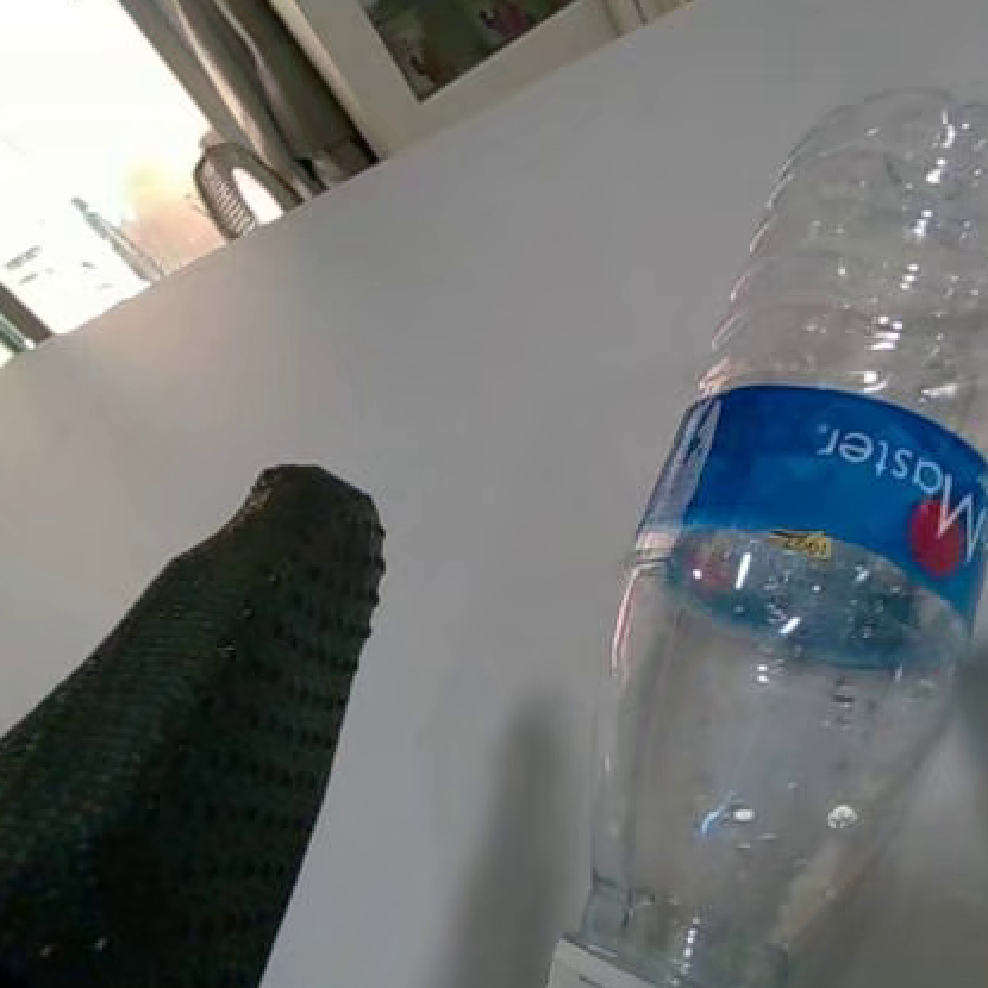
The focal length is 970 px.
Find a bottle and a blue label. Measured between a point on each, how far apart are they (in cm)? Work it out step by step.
Bottle: pixel (822, 513), depth ~ 12.4 cm
Blue label: pixel (808, 465), depth ~ 12.7 cm
Gap across the image ~ 0.6 cm
Depth gap = 12.7 - 12.4 = 0.3 cm
Straight-line distance = sqrt(gap across the image**2 + depth gap**2) = sqrt(0.6**2 + 0.3**2) = 0.7 cm
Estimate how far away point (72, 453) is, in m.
0.373
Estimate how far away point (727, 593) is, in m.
0.125
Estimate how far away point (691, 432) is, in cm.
14.6
